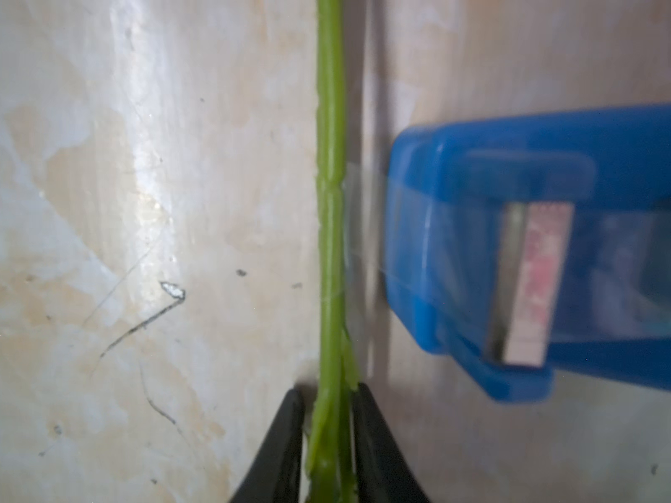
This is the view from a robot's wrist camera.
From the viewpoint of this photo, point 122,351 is 9 centimeters away.
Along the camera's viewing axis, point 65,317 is 8 centimeters out.
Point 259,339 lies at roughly 9 centimeters from the camera.
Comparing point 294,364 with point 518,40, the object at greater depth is point 294,364.
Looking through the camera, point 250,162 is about 7 centimeters away.
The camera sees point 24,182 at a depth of 7 centimeters.
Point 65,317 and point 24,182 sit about 4 centimeters from each other.
